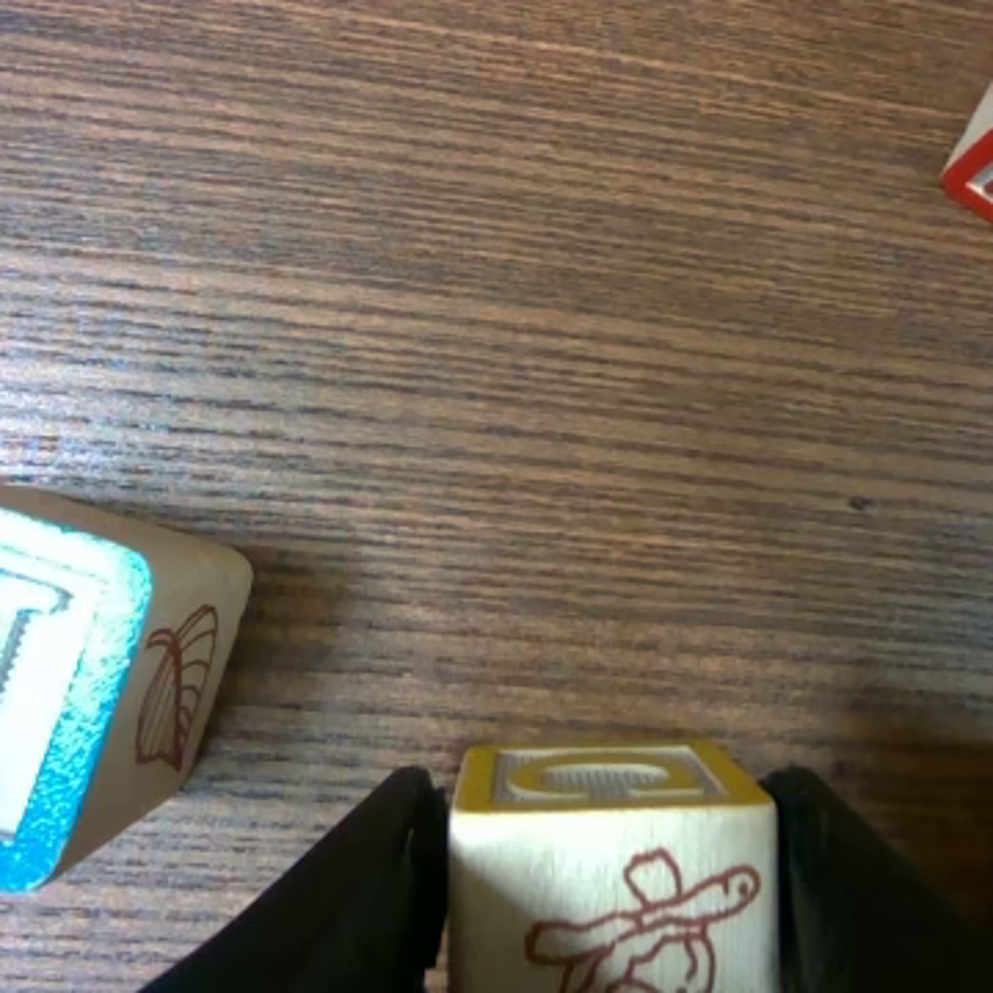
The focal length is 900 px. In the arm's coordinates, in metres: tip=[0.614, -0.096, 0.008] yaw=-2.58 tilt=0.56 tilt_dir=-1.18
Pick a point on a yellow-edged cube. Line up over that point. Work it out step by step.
Yellow-edged cube: pixel (613, 897)
Where the gripper would land: (606, 815)
Error right in the picture ≈ -0.001 m
Error up in the picture ≈ -0.002 m
Picture right, in the arm's axes = (cos(yaw), sin(yaw)) = (cos(-2.58), sin(-2.58)) = (-0.846, -0.533)
Picture up, in the arm's axes = (-sin(yaw), cos(yaw)) = (0.533, -0.846)
Move = error right · picture right + error up · picture up = -0.001 · (-0.846, -0.533) + (-0.002) · (0.533, -0.846) = (0.000, 0.002) m
Goal = tip + move = (0.614, -0.096) + (0.000, 0.002) = (0.614, -0.094) m
Length of the move = √(0.000² + 0.002²) = 0.002 m
Already lined up (within 0.02 m)? 0.002 < 0.02, so yes
